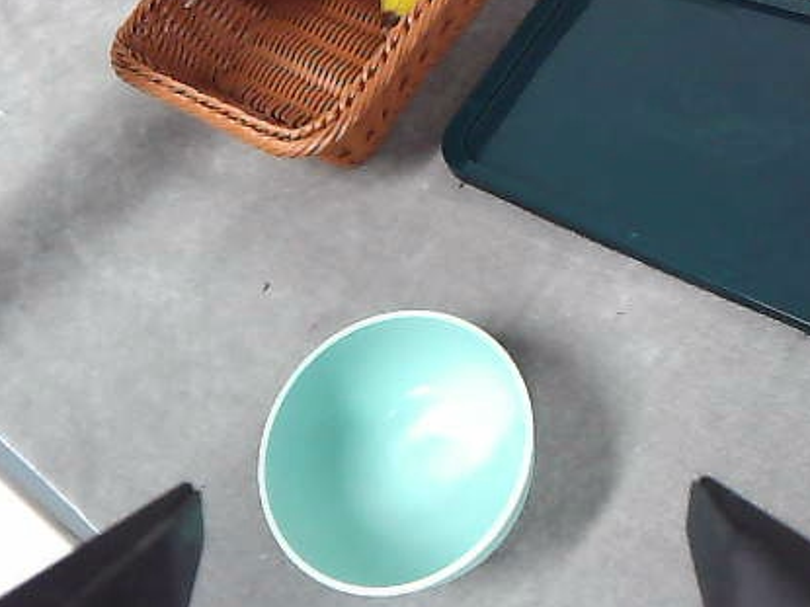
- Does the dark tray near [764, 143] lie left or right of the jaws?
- Right
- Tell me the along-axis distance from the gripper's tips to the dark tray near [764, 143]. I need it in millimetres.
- 311 mm
